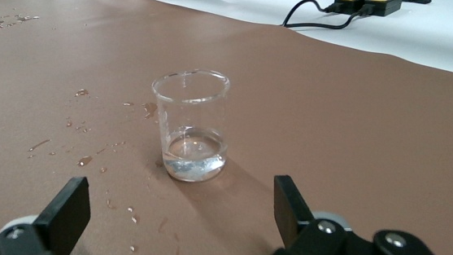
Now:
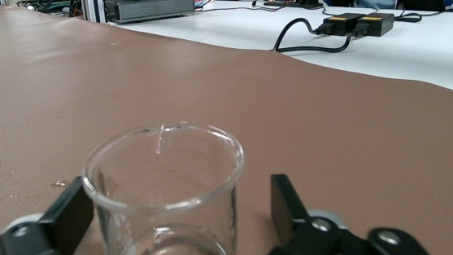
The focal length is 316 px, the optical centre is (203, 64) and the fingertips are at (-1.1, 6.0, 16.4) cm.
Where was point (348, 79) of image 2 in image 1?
[339, 52]
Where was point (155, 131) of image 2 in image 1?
[181, 75]
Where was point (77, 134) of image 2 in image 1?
[132, 78]
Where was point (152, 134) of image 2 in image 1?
[179, 77]
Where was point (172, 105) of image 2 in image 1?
[197, 63]
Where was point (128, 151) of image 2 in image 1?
[169, 85]
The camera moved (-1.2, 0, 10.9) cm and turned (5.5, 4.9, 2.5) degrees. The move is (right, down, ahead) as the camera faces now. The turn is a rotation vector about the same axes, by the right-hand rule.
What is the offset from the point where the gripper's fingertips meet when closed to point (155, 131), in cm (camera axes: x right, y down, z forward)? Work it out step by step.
Match in image 1: (181, 75)
Lens distortion: small
Corrected for the turn = (181, 75) rotated by (-5.5, -4.9, -2.5) degrees = (154, 107)
Parallax in y = 107 - 131 = -24 px
Pixels from centre = 107 - 64 = 43 px
Depth = (focal length * move down - pixels from centre * move ahead) / parallax = (316 * 0 - 43 * 10.9) / (-24) = (0 - 468.7) / (-24) = -468.7 / (-24) = 19.5 cm
Right of the camera = (x - centre x) * depth / focal length = (155 - 203) * 19.5 / 316 = -3.0 cm
Down from the camera = (y - centre y) * depth / focal length = (131 - 64) * 19.5 / 316 = 4.1 cm
From the fingertips = (right, down, depth) - fingertips = (-3.0, 4.1, 19.5) - (-1.1, 6.0, 16.4) = (-1.9, -1.9, 3.1) cm
Between the fingers? no
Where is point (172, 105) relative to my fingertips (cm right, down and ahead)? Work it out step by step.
Match in image 1: (197, 63)
Lens distortion: small
Corrected for the turn = (197, 63) rotated by (-5.5, -4.9, -2.5) degrees = (170, 94)
Parallax in y = 94 - 105 = -11 px
Pixels from centre = 94 - 64 = 30 px
Depth = (focal length * move down - pixels from centre * move ahead) / parallax = (316 * 0 - 30 * 10.9) / (-11) = (0 - 327) / (-11) = -327 / (-11) = 29.7 cm
Right of the camera = (x - centre x) * depth / focal length = (172 - 203) * 29.7 / 316 = -2.9 cm
Down from the camera = (y - centre y) * depth / focal length = (105 - 64) * 29.7 / 316 = 3.9 cm
From the fingertips = (right, down, depth) - fingertips = (-2.9, 3.9, 29.7) - (-1.1, 6.0, 16.4) = (-1.8, -2.1, 13.3) cm
Between the fingers? no
